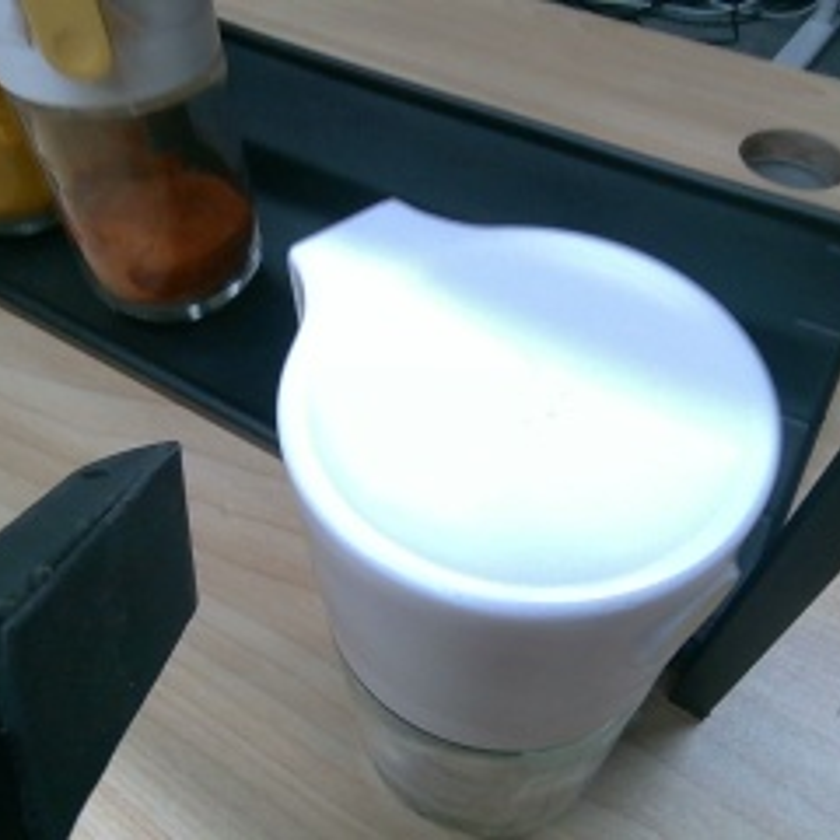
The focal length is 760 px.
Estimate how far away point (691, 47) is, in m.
0.415
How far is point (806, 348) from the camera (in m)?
0.255
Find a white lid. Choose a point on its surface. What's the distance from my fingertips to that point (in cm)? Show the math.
Where the fingertips would meet: pixel (506, 464), depth ≈ 11.2 cm
White lid: pixel (526, 404), depth ≈ 8.9 cm
Forward = object depth - fingertip depth = 8.9 - 11.2 = -2.3 cm
Right of the fingertips ≈ 0.1 cm
Down from the fingertips ≈ -0.8 cm
Total distance = √(forward² + right² + down²) = √((-2.3)² + 0.1² + (-0.8)²) = 2.4 cm
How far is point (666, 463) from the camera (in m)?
0.084
